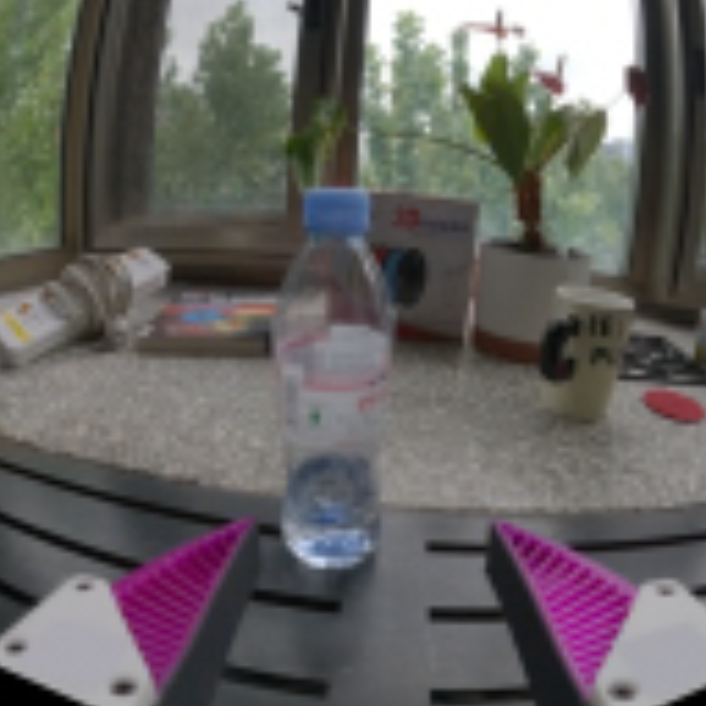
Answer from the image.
> closest to cam between the spot at (x=124, y=383) and the spot at (x=102, y=2)?
1) the spot at (x=124, y=383)
2) the spot at (x=102, y=2)
1
> Work out how far the spot at (x=438, y=499) is from the camera's viewpoint.
1) 156.5 centimetres
2) 34.7 centimetres
3) 73.7 centimetres
2
> What's the straight distance from the spot at (x=322, y=63) over to the spot at (x=603, y=603)?
1) 66.1 centimetres
2) 130.9 centimetres
3) 47.0 centimetres
4) 93.0 centimetres
4
> Let me know the depth of the spot at (x=620, y=151).
1) 186.4 centimetres
2) 390.9 centimetres
3) 88.9 centimetres
4) 42.4 centimetres
3
> How distant is the spot at (x=102, y=2) from the spot at (x=620, y=151)?
1) 123.9 centimetres
2) 75.4 centimetres
1
> Any idea how far the spot at (x=228, y=267) is from the spot at (x=438, y=499)?
1) 75.1 centimetres
2) 123.1 centimetres
1
> which one closer to camera, the spot at (x=228, y=267) or the spot at (x=603, y=603)?
1) the spot at (x=603, y=603)
2) the spot at (x=228, y=267)
1
